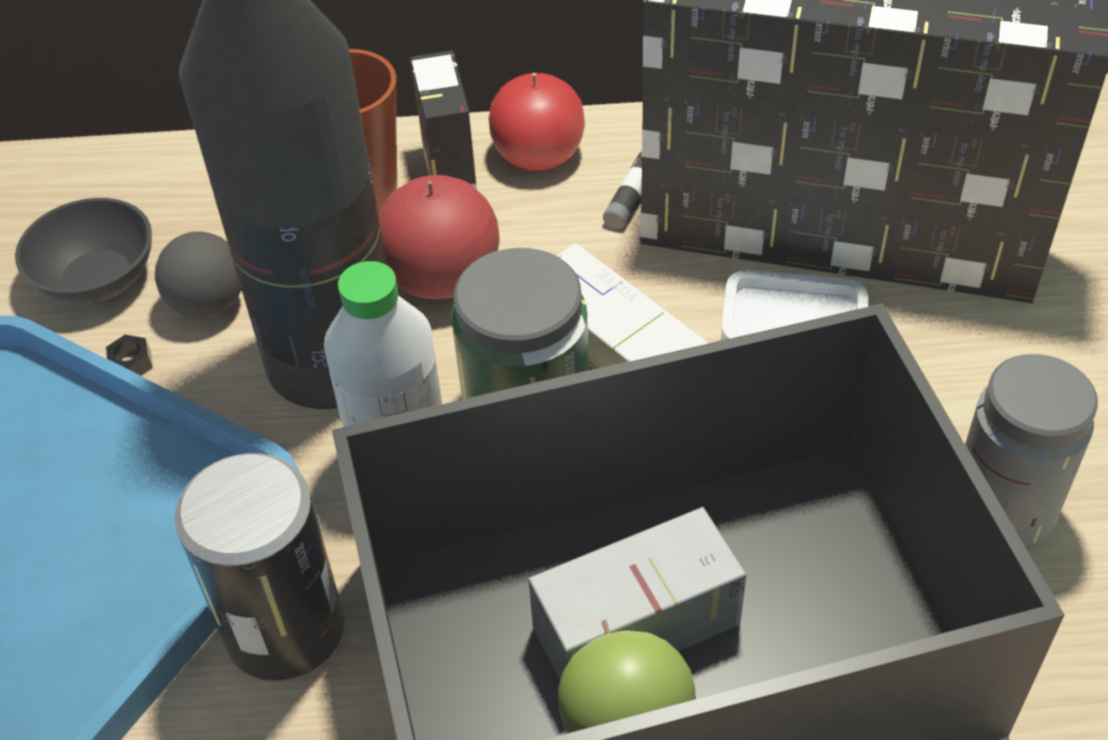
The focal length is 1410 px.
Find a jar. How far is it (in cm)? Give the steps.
Position in the image: (518, 321)
Edges: (453, 331), (584, 301)
Apparent size = sqrt((584 - 453)^2 + (331 - 301)^2) = 134 px
Actual size ≈ 7.7 cm
Depth = focal length * actual size / apparent size = 1410 * 7.7 / 134 = 81.0 cm
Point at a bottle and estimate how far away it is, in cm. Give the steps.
Position in the image: (379, 349)
Edges: (324, 351), (429, 327)
Apparent size = sqrt((429 - 324)^2 + (351 - 327)^2) = 108 px
Actual size ≈ 5.8 cm
Depth = focal length * actual size / apparent size = 1410 * 5.8 / 108 = 75.7 cm
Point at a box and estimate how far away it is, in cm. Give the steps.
Position in the image: (443, 117)
Edges: (420, 125), (469, 118)
Apparent size = sqrt((469 - 420)^2 + (125 - 118)^2) = 49 px
Actual size ≈ 3.3 cm
Depth = focal length * actual size / apparent size = 1410 * 3.3 / 49 = 95.0 cm
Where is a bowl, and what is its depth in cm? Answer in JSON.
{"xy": [85, 249], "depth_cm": 97.4}
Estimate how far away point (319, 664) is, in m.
0.758
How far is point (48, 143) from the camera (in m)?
1.058
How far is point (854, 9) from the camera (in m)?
0.804
